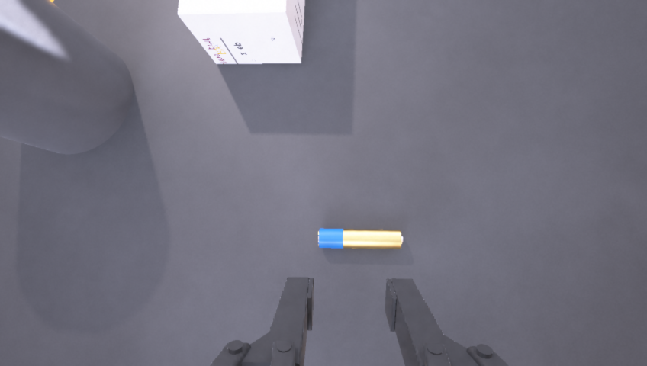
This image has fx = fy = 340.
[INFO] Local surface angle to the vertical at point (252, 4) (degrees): 90 deg
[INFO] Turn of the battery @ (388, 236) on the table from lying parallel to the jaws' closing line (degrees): 0 deg
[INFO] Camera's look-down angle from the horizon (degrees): 79 deg
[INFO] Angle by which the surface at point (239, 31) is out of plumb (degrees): 0 deg
